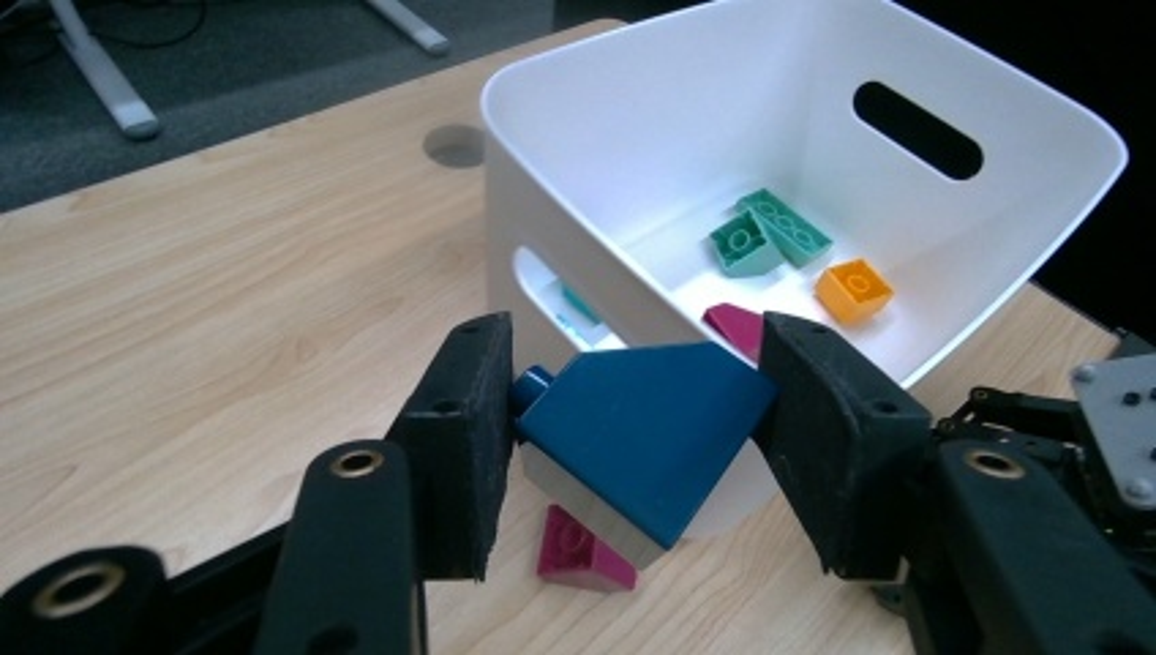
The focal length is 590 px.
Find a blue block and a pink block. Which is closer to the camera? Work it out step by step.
Blue block: at (644, 416), depth ≈ 9.1 cm
Pink block: at (579, 563), depth ≈ 24.7 cm
Compare the depths: 9.1 < 24.7
Closer to the camera: blue block
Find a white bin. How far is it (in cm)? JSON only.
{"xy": [685, 113], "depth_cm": 33.1}
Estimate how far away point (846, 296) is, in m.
0.352
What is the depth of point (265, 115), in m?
1.396
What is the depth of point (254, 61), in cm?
151.3
